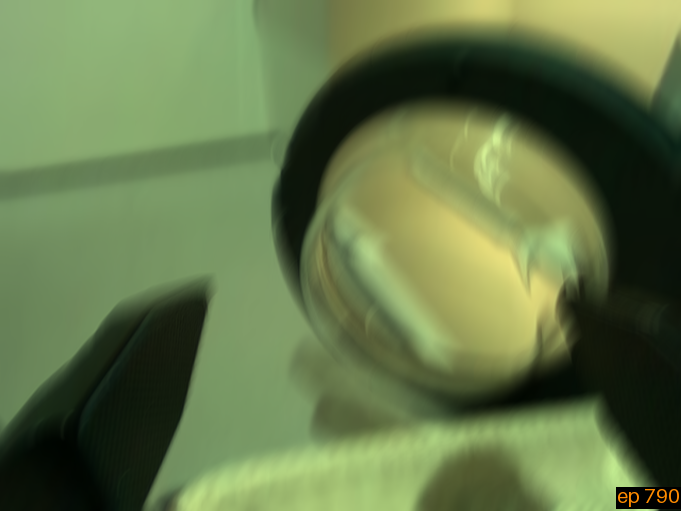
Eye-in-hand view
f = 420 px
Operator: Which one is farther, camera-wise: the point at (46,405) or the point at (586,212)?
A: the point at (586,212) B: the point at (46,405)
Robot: A: the point at (586,212)
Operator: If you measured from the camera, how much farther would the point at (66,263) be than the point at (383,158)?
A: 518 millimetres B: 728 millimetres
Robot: B: 728 millimetres
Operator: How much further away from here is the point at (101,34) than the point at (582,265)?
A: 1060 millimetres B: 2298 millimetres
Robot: A: 1060 millimetres
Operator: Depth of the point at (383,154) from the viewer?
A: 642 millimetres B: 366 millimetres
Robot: B: 366 millimetres
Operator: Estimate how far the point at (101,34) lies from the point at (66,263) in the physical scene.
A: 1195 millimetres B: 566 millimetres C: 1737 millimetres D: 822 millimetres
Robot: D: 822 millimetres
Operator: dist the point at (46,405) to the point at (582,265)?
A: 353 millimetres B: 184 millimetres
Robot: A: 353 millimetres
